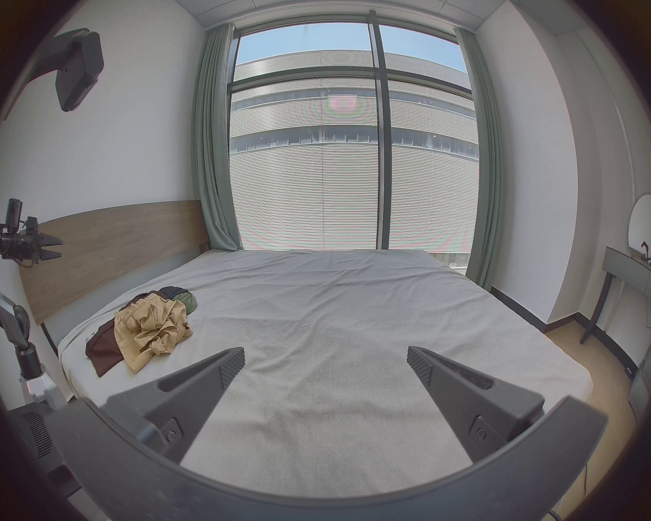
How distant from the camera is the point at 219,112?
1.081 metres

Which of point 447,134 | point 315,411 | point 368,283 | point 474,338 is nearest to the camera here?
point 315,411

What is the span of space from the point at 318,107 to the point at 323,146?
0.386 metres

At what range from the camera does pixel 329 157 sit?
137.8 cm

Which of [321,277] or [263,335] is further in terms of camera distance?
[321,277]

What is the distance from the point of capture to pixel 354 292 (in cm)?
74.1

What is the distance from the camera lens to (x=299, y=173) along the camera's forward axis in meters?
1.413

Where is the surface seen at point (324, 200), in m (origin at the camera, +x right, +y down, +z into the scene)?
(0.000, -0.527, 1.484)

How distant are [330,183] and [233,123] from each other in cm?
110.1

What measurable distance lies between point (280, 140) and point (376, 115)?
886 mm

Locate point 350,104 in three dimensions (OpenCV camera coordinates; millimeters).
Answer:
(226, -1383, 1231)

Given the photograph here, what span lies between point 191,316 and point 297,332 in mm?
429

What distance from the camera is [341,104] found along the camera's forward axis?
1.233 m

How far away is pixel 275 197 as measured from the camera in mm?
1466

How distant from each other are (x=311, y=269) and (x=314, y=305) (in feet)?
1.316

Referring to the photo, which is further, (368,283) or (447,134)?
(447,134)

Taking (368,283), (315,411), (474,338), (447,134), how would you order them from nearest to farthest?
(315,411), (474,338), (368,283), (447,134)

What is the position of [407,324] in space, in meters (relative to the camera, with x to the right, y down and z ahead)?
(0.264, 0.204, 0.516)

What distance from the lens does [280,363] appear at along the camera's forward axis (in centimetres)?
39.2

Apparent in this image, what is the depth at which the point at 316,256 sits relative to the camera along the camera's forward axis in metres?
1.284

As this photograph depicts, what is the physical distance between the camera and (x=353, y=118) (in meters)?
1.272

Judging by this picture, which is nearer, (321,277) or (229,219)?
(321,277)

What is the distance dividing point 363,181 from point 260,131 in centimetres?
103.0
